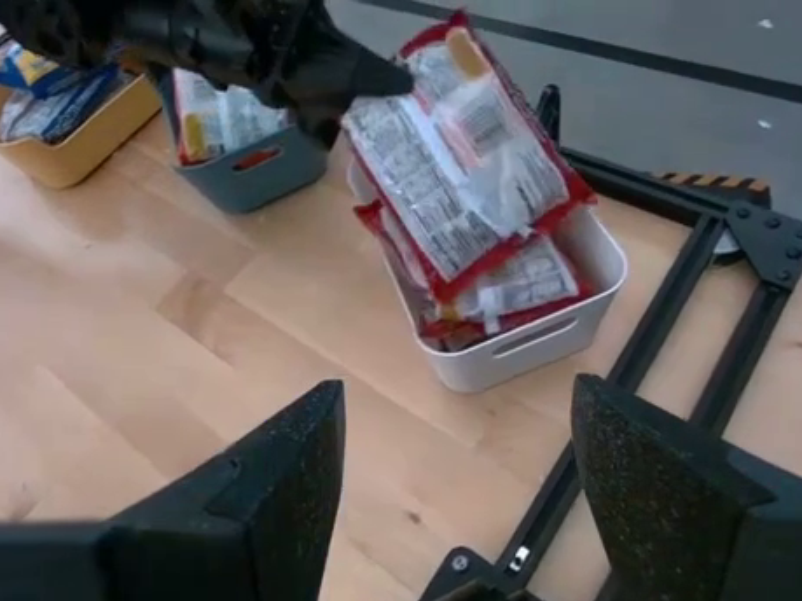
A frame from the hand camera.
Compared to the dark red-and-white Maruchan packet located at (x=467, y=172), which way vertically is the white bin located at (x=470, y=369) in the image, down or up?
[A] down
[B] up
[A] down
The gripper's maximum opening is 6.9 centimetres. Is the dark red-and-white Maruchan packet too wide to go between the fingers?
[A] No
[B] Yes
[B] Yes
